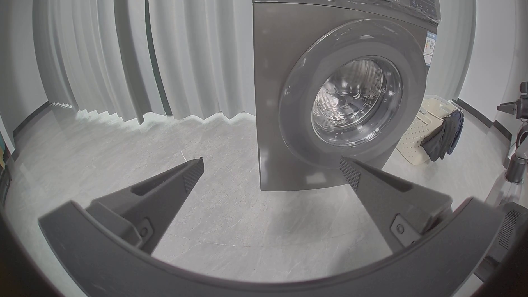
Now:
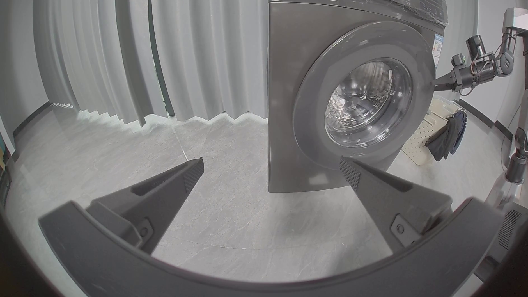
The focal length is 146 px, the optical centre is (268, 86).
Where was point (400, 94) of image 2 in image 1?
[391, 93]
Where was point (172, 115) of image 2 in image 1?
[169, 114]
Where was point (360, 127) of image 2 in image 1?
[350, 126]
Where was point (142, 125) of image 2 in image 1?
[140, 123]
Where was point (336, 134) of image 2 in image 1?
[323, 133]
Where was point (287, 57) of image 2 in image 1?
[272, 56]
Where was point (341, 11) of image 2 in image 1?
[325, 10]
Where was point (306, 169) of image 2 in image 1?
[296, 168]
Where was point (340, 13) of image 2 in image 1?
[324, 12]
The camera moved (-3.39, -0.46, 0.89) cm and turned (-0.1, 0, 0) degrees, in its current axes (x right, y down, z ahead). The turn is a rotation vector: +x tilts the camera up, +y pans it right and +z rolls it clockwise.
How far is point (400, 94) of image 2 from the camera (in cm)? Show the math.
Match in image 1: (391, 93)
Lens distortion: too large to triangulate
Estimated depth ≈ 37.3 cm
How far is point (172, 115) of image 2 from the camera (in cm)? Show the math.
Match in image 1: (169, 114)
Lens distortion: too large to triangulate
Estimated depth ≈ 101.7 cm
